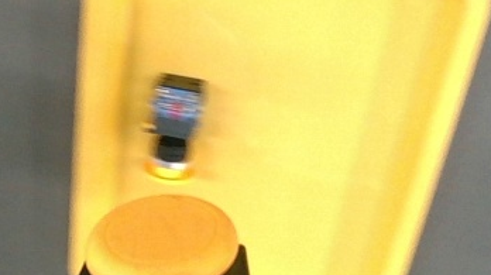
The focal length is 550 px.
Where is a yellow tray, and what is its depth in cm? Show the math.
Position in the image: (335, 45)
Opposite edges: (78, 95), (445, 151)
Size in pixels = sqrt((445 - 78)**2 + (151 - 95)**2) = 371 px
Physical size ~ 26.8 cm
Depth = focal length * physical size / size in pixels = 550 * 26.8 / 371 = 39.7 cm
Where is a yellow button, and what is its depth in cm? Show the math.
Position in the image: (165, 244)
Opposite edges: (88, 246), (237, 246)
Size in pixels = 237 - 88 = 149 px
Physical size ~ 3.7 cm
Depth = focal length * physical size / size in pixels = 550 * 3.7 / 149 = 13.7 cm
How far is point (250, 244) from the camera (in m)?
0.465
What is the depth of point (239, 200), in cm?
45.2
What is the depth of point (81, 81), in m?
0.434
